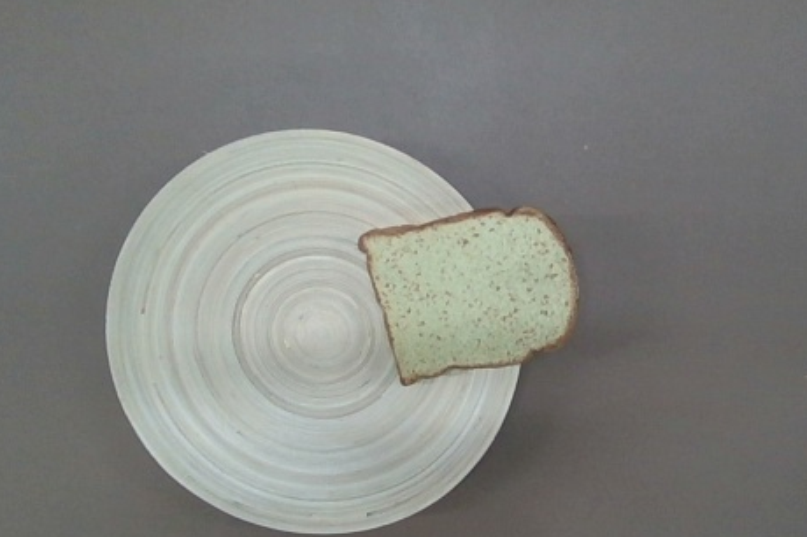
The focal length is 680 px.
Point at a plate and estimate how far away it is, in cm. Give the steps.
Pixel: (249, 351)
Endpoints: (245, 139), (362, 529)
Size in pixels = sqrt((362 - 245)^2 + (529 - 139)^2) = 407 px
Real size ≈ 30.0 cm
Distance = focal length * real size / size in pixels = 680 * 30.0 / 407 = 50.1 cm
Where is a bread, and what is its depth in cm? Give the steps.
Pixel: (476, 286)
Endpoints: (383, 308), (574, 272)
Size in pixels = sqrt((574 - 383)^2 + (308 - 272)^2) = 194 px
Real size ≈ 13.9 cm
Distance = focal length * real size / size in pixels = 680 * 13.9 / 194 = 48.7 cm
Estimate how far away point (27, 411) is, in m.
0.54
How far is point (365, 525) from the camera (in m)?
0.53
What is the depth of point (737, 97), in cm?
50.2
